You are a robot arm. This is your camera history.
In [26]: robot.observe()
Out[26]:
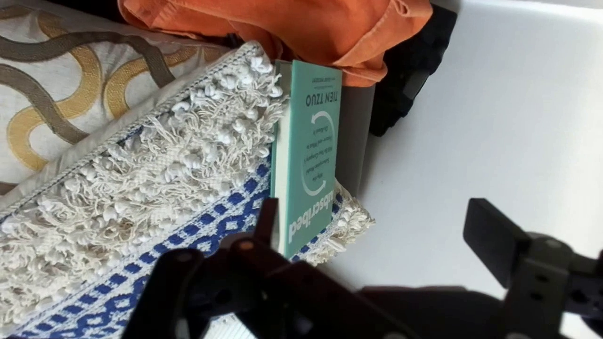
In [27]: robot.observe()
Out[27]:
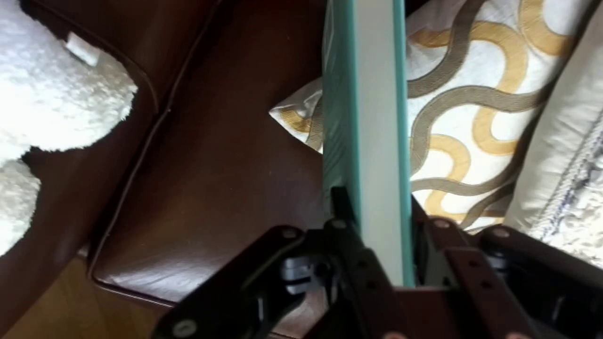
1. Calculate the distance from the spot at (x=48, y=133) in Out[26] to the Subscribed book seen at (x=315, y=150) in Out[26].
From the spot at (x=48, y=133) in Out[26] to the Subscribed book seen at (x=315, y=150) in Out[26] it is 30.9 cm.
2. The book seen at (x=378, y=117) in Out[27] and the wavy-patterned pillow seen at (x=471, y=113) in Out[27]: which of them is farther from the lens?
Comparing the book seen at (x=378, y=117) in Out[27] with the wavy-patterned pillow seen at (x=471, y=113) in Out[27], the object at greater depth is the wavy-patterned pillow.
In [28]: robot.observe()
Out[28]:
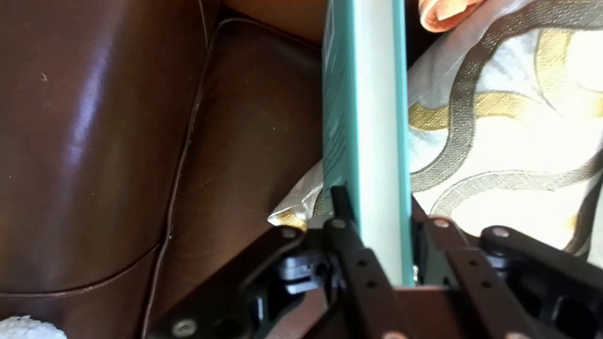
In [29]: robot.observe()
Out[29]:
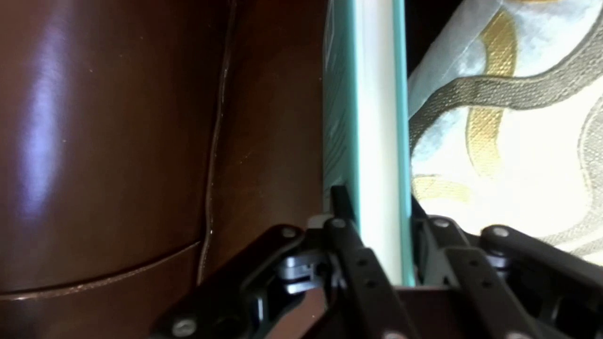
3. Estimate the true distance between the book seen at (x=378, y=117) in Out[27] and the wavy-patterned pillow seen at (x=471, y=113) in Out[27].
Measured in 3D, the distance from the book seen at (x=378, y=117) in Out[27] to the wavy-patterned pillow seen at (x=471, y=113) in Out[27] is 29.5 cm.
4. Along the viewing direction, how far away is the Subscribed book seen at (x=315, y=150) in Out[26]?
Relative to the camera, the Subscribed book seen at (x=315, y=150) in Out[26] sits at a depth of 45.8 cm.
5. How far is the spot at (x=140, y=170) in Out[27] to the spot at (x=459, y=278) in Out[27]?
The segment joining the spot at (x=140, y=170) in Out[27] and the spot at (x=459, y=278) in Out[27] has a length of 41.3 cm.
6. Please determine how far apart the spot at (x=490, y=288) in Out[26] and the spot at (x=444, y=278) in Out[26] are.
The estimated distance from the spot at (x=444, y=278) in Out[26] to the spot at (x=490, y=288) in Out[26] is 9.8 cm.
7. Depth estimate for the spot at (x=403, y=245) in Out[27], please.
The estimated depth of the spot at (x=403, y=245) in Out[27] from the camera is 13.4 cm.
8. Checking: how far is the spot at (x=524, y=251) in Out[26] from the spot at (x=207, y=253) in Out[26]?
The distance of the spot at (x=524, y=251) in Out[26] from the spot at (x=207, y=253) in Out[26] is about 38.4 cm.
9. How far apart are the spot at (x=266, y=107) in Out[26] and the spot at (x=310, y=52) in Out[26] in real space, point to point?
Straight-line distance, the spot at (x=266, y=107) in Out[26] to the spot at (x=310, y=52) in Out[26]: 14.0 cm.
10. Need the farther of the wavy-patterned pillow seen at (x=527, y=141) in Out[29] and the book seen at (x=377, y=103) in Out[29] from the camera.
Of the two, the wavy-patterned pillow seen at (x=527, y=141) in Out[29] and the book seen at (x=377, y=103) in Out[29], the farther is the wavy-patterned pillow.
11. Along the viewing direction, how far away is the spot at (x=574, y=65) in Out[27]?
The camera is separated from the spot at (x=574, y=65) in Out[27] by 32.9 cm.
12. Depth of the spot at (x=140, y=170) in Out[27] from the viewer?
From where the picture was taken, the spot at (x=140, y=170) in Out[27] is about 42.5 cm away.
